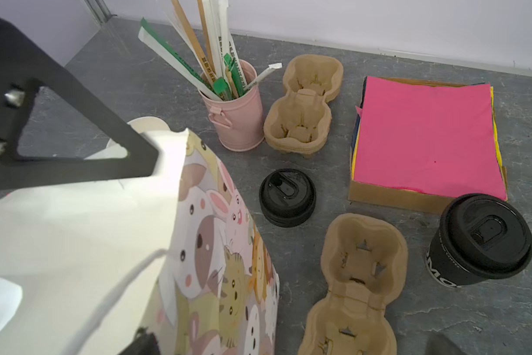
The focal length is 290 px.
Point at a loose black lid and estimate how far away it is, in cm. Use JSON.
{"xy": [287, 196], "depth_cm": 44.7}
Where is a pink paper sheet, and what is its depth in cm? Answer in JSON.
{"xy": [430, 139], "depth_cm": 46.0}
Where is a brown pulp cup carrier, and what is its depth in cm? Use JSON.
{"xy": [356, 307], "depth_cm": 35.6}
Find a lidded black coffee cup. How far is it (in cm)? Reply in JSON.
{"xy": [479, 238], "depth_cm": 30.9}
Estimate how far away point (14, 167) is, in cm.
11.2
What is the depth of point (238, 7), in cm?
67.6
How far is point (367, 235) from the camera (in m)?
0.414
